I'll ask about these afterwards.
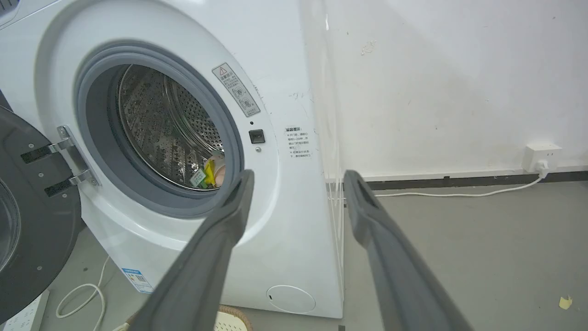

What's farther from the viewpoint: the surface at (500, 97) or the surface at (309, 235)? The surface at (500, 97).
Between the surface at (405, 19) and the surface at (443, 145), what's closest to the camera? The surface at (405, 19).
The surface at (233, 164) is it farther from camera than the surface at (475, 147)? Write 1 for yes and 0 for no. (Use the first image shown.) 0
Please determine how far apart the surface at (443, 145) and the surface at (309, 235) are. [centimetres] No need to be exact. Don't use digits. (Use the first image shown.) Sixty-eight centimetres.
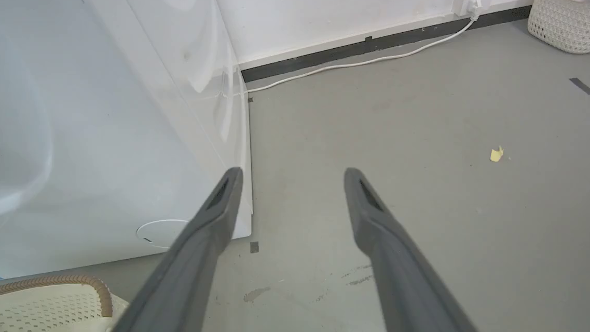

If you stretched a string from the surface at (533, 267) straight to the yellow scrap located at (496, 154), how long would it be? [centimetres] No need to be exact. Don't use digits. Twenty-two centimetres.
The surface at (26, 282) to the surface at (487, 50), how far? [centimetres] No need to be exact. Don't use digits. One hundred ten centimetres.
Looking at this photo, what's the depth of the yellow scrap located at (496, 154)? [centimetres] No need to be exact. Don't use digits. Fifty-one centimetres.
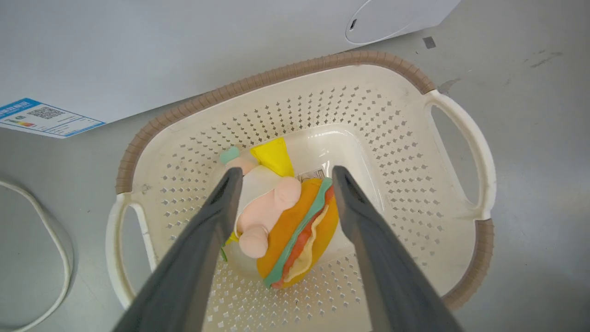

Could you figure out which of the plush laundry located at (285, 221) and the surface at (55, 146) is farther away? The surface at (55, 146).
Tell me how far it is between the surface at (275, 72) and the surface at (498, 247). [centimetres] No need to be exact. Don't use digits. Forty centimetres.
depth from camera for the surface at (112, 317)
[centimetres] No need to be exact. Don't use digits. Thirty-three centimetres.
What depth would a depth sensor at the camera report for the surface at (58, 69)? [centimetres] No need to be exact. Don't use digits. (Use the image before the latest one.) Eighteen centimetres.
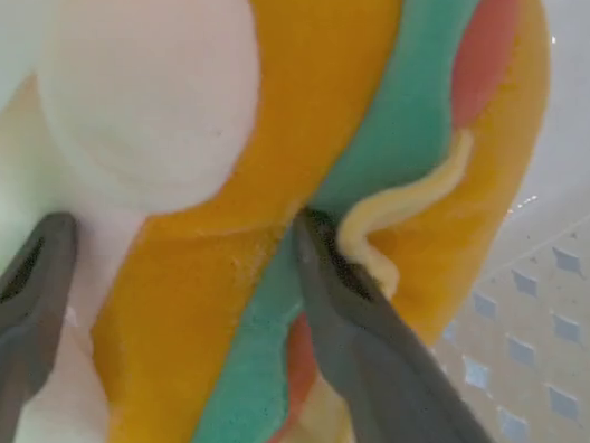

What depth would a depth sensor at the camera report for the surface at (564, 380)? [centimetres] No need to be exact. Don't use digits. Fourteen centimetres.
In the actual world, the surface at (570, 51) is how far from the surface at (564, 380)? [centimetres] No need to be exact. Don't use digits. Nine centimetres.
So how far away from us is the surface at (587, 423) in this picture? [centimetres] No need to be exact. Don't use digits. Thirteen centimetres.
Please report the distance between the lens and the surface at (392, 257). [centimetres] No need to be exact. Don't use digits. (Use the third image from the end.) Seven centimetres.
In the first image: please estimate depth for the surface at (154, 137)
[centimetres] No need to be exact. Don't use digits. Fifty-six centimetres.
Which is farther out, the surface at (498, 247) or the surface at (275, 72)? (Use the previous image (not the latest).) The surface at (498, 247).
